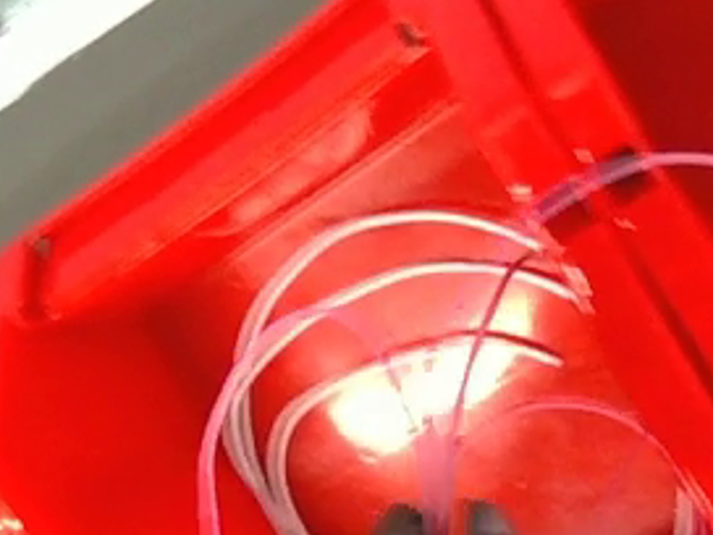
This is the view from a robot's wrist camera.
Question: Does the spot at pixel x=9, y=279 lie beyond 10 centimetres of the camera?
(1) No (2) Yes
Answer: (2) Yes

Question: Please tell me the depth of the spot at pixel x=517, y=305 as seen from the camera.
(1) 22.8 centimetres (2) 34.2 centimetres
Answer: (1) 22.8 centimetres

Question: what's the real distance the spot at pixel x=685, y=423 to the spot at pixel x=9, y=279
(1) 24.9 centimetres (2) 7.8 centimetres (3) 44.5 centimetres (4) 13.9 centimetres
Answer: (4) 13.9 centimetres

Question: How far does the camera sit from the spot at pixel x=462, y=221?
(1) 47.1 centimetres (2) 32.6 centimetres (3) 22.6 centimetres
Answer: (3) 22.6 centimetres

